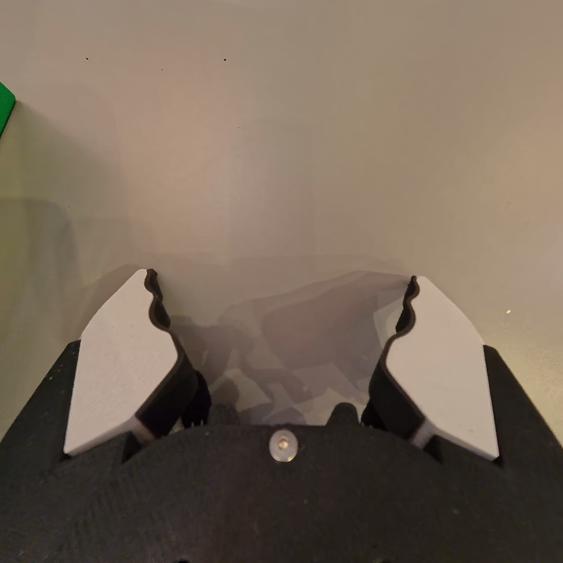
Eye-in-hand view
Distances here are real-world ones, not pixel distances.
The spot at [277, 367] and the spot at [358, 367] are 0.044 m apart.
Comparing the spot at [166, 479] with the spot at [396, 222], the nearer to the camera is the spot at [166, 479].
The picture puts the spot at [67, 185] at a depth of 0.139 m.
